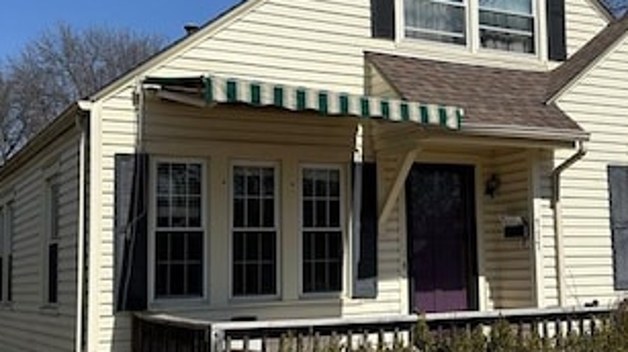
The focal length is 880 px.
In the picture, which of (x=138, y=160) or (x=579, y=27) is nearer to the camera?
(x=138, y=160)

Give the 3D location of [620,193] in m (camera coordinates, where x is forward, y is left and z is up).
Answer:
(11.00, -3.94, -0.23)

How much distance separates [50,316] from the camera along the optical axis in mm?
10587

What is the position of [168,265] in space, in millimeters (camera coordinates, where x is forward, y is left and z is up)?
(9322, 1446, -899)

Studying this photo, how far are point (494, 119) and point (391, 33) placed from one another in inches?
73.4

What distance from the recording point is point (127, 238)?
9036 mm

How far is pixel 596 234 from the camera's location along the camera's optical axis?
10760mm

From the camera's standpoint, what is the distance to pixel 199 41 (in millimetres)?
9609

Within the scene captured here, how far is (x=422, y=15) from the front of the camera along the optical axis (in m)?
11.0

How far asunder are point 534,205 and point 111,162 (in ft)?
15.9

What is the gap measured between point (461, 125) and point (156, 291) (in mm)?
3481

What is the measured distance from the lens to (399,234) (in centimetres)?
1037

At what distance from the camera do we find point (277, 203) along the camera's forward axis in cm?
977

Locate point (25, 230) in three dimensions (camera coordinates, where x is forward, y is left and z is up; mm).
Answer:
(12399, 3752, -708)

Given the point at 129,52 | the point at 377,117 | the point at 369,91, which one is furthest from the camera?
the point at 129,52

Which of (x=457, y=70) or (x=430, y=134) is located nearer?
(x=430, y=134)

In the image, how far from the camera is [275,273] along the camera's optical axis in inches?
383

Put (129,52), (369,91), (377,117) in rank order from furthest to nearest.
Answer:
(129,52) → (369,91) → (377,117)

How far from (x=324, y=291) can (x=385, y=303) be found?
2.54 ft

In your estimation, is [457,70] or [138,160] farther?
[457,70]

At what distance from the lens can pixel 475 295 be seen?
35.8ft

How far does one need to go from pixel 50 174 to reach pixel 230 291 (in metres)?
2.87

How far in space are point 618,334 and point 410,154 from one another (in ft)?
9.68
